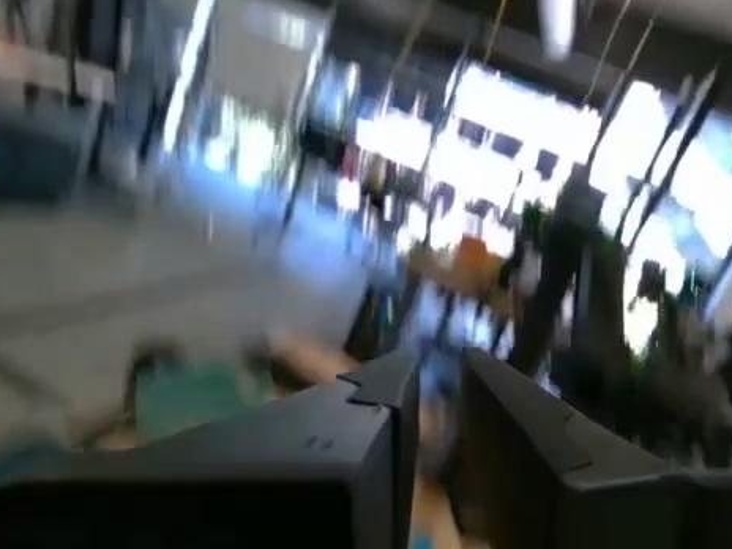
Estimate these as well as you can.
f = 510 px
[request] What is the true 3D distance from the surface at (226, 256) to the surface at (253, 57)?
[reply] 1.78 m
[request] Give me the range from the camera to the surface at (492, 209).
[reply] 4.15 m
[request] What's the 3D distance the surface at (79, 84) to the surface at (406, 21)?
[reply] 2.45 m
[request] The surface at (46, 139) is how far from the camera?
[reply] 3.14 m
[request] Range to the surface at (79, 84)?
[reply] 3.56 m
[request] how far apart the surface at (492, 209) and the surface at (46, 139)
[reply] 3.13 m
